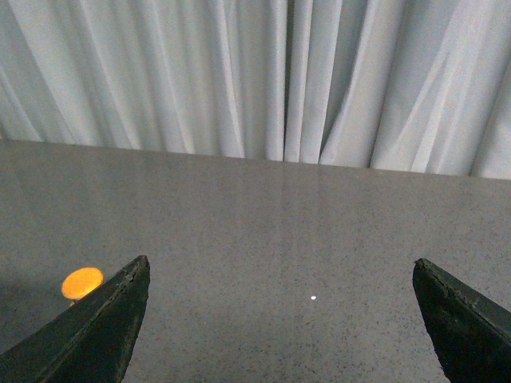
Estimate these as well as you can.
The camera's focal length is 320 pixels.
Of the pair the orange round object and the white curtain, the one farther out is the white curtain.
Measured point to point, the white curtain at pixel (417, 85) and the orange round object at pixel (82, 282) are 54.5 centimeters apart.
